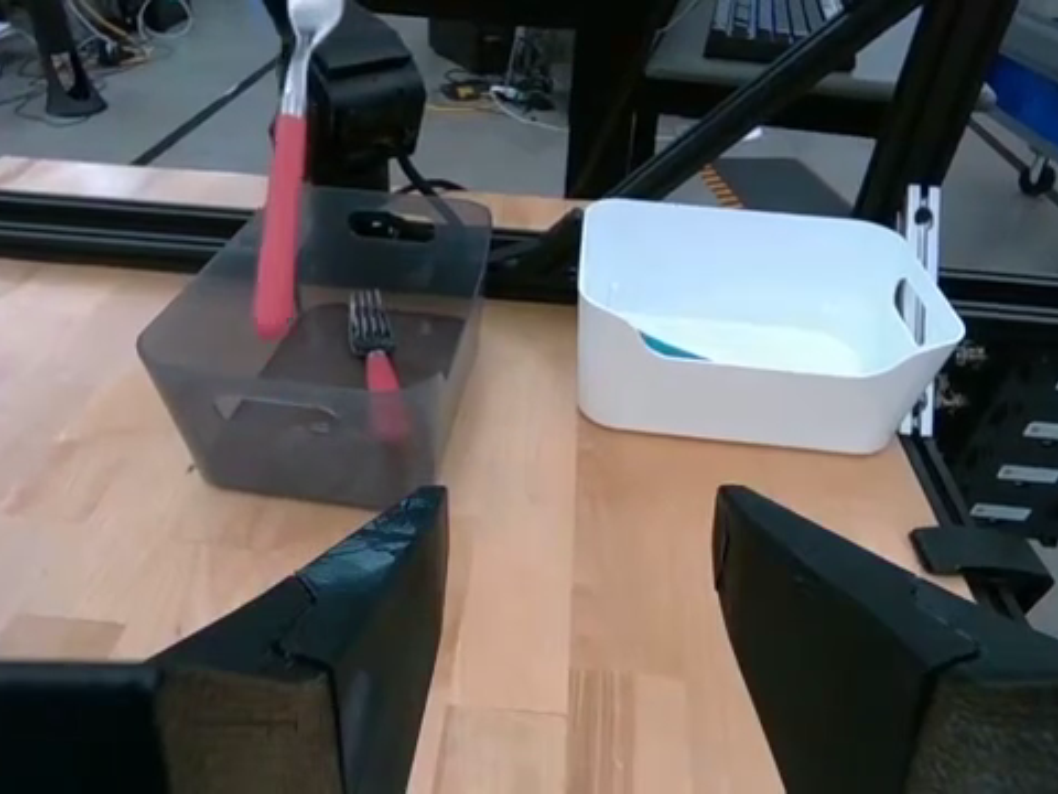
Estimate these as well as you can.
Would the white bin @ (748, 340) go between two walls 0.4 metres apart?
Yep

